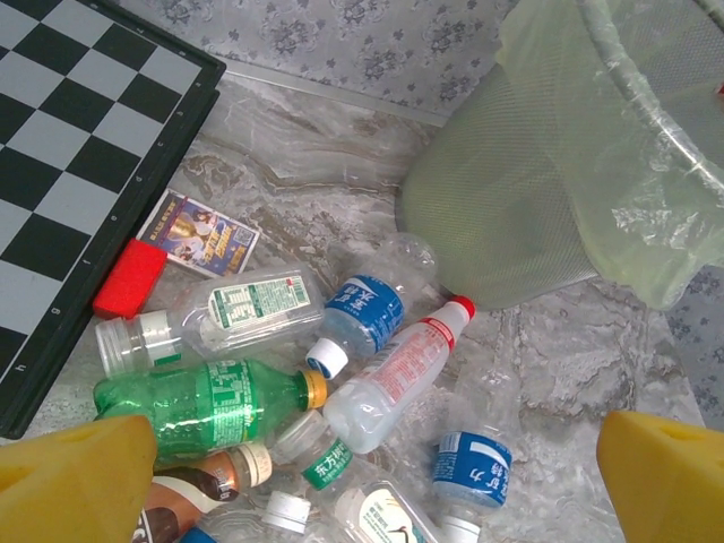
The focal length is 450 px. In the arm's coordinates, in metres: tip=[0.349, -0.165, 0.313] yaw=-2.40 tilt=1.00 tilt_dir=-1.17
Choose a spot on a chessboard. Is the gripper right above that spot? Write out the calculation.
Chessboard: at (106, 96)
Going straight down, the gripper lands at: (199, 478)
Gap right in the image ≈ -0.122 m
Gap up in the image ≈ 0.286 m
Image right, in the arm's axes = (cos(yaw), sin(yaw)) = (cos(-2.40), sin(-2.40)) = (-0.737, -0.675)
Image up, in the arm's axes = (-sin(yaw), cos(yaw)) = (0.675, -0.737)
Move = gap right × image right + gap up × image up = -0.122 × (-0.737, -0.675) + 0.286 × (0.675, -0.737) = (0.283, -0.128) m
Goal = tip + move = (0.349, -0.165) + (0.283, -0.128) = (0.632, -0.293) m
Distance to move = √(0.283² + (-0.128)²) = 0.311 m
Lined up (within 0.02 m)? 0.311 ≥ 0.02, so no
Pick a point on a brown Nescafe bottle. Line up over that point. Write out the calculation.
Brown Nescafe bottle: at (187, 491)
Going straight down, the gripper lands at: (199, 478)
Gap right in the image ≈ -0.007 m
Gap up in the image ≈ -0.007 m
Image right, in the arm's axes = (cos(yaw), sin(yaw)) = (cos(-2.40), sin(-2.40)) = (-0.737, -0.675)
Image up, in the arm's axes = (-sin(yaw), cos(yaw)) = (0.675, -0.737)
Move = gap right × image right + gap up × image up = -0.007 × (-0.737, -0.675) + (-0.007) × (0.675, -0.737) = (0.000, 0.010) m
Goal = tip + move = (0.349, -0.165) + (0.000, 0.010) = (0.349, -0.155) m
Distance to move = √(0.000² + 0.010²) = 0.010 m
Already lined up (within 0.02 m)? 0.010 < 0.02, so yes
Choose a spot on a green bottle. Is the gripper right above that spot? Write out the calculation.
Green bottle: at (205, 407)
Going straight down, the gripper lands at: (199, 478)
Gap right in the image ≈ -0.005 m
Gap up in the image ≈ 0.043 m
Image right, in the arm's axes = (cos(yaw), sin(yaw)) = (cos(-2.40), sin(-2.40)) = (-0.737, -0.675)
Image up, in the arm's axes = (-sin(yaw), cos(yaw)) = (0.675, -0.737)
Move = gap right × image right + gap up × image up = -0.005 × (-0.737, -0.675) + 0.043 × (0.675, -0.737) = (0.033, -0.028) m
Goal = tip + move = (0.349, -0.165) + (0.033, -0.028) = (0.382, -0.193) m
Distance to move = √(0.033² + (-0.028)²) = 0.043 m
Lined up (within 0.02 m)? 0.043 ≥ 0.02, so no
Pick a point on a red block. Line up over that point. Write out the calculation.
Red block: at (131, 279)
Going straight down, the gripper lands at: (199, 478)
Gap right in the image ≈ -0.070 m
Gap up in the image ≈ 0.136 m
Image right, in the arm's axes = (cos(yaw), sin(yaw)) = (cos(-2.40), sin(-2.40)) = (-0.737, -0.675)
Image up, in the arm's axes = (-sin(yaw), cos(yaw)) = (0.675, -0.737)
Move = gap right × image right + gap up × image up = -0.070 × (-0.737, -0.675) + 0.136 × (0.675, -0.737) = (0.143, -0.053) m
Goal = tip + move = (0.349, -0.165) + (0.143, -0.053) = (0.492, -0.218) m
Distance to move = √(0.143² + (-0.053)²) = 0.153 m
Already lined up (within 0.02 m)? 0.153 ≥ 0.02, so no
